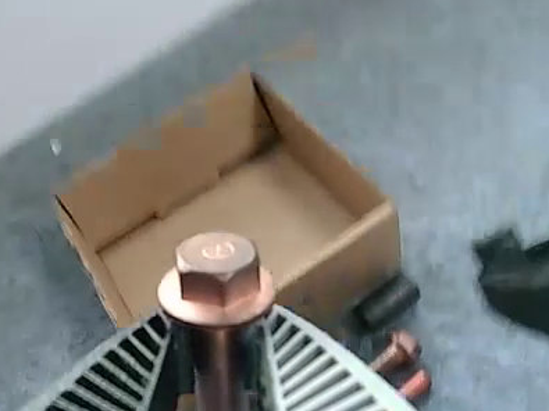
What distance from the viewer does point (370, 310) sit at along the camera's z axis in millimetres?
339

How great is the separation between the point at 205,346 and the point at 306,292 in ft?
0.727

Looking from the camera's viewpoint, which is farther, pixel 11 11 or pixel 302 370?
pixel 11 11

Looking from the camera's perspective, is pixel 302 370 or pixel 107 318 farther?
pixel 107 318

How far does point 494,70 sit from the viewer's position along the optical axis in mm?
441

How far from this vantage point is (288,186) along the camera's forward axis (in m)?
0.411

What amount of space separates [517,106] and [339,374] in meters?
0.359

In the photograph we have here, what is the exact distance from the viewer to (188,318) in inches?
4.62

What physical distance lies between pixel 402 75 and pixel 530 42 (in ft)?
0.288

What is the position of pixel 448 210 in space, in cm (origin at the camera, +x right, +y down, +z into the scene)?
(10.2, 0.3, 38.0)

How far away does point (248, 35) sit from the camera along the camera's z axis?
0.518 m

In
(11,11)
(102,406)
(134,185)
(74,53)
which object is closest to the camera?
(102,406)

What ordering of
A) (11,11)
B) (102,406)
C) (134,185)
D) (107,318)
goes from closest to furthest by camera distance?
(102,406)
(107,318)
(134,185)
(11,11)

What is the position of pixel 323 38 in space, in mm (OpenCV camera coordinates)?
(38, -131, 497)

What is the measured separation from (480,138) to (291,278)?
16.7 cm

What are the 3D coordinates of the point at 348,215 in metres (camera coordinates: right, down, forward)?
(0.045, 0.006, 0.388)

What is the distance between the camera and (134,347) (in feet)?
0.367

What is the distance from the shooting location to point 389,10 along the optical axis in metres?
0.501

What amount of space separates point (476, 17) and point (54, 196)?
32.8cm

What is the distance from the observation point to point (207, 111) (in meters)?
0.413

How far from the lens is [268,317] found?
0.400ft

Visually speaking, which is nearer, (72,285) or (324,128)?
(72,285)
